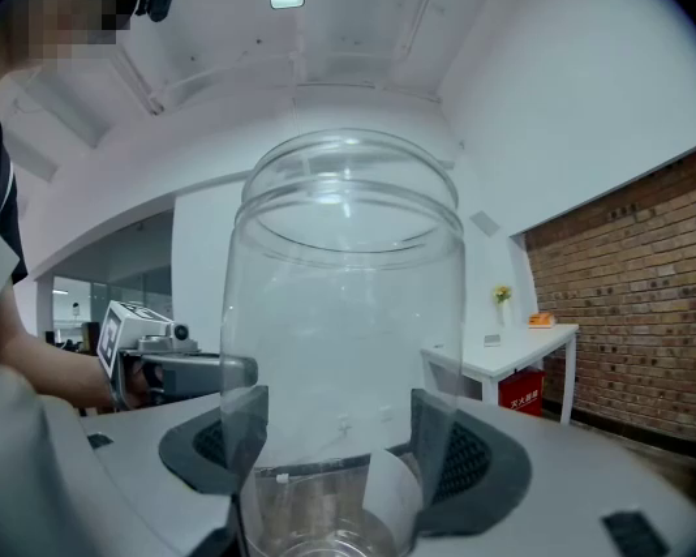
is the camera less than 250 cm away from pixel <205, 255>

Yes

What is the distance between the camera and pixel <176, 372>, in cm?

Maybe 12.4 cm.

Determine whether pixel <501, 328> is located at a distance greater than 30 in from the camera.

Yes

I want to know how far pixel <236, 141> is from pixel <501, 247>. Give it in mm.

Estimated: 2144 mm.

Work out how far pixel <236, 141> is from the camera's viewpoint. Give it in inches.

Roughly 48.0 in.

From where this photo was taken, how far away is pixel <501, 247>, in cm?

Roughly 126.8 cm.

